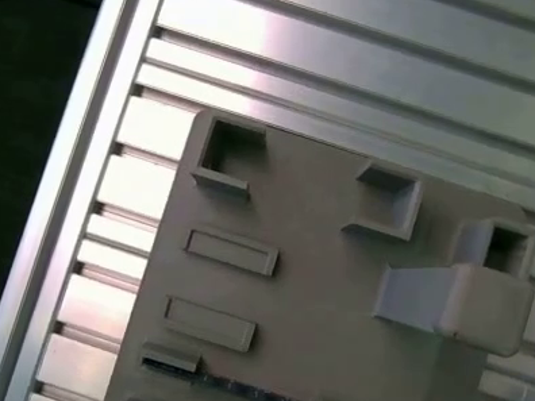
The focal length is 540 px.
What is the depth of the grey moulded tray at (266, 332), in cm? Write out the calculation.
Actual size ≈ 21.5 cm
Edge pixels: (149, 263), (481, 369)
Apparent size = √((481 − 149)² + (369 − 263)²) = 349 px
Depth = focal length × actual size / apparent size = 540 × 21.5 / 349 = 33.3 cm
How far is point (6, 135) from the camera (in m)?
1.154
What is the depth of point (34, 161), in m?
1.150
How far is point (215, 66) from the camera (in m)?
0.342
